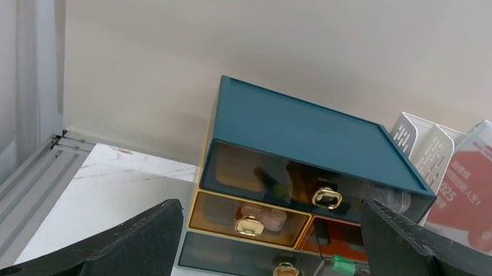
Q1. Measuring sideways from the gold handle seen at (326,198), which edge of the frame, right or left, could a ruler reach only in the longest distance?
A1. left

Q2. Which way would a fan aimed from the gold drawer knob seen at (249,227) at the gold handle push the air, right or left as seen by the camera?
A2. right

